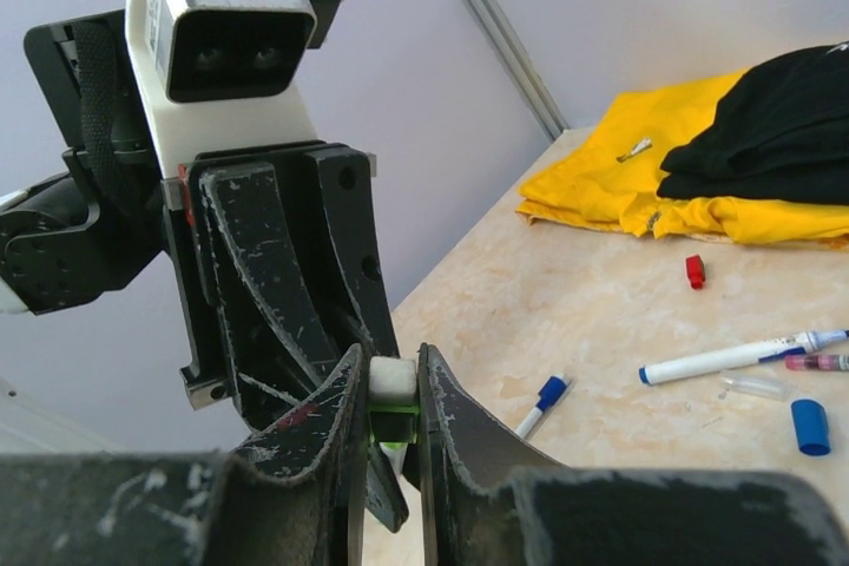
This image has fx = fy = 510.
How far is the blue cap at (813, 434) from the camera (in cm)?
29.5
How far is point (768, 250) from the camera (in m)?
0.427
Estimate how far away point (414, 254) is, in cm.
85.5
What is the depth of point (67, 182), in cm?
26.5
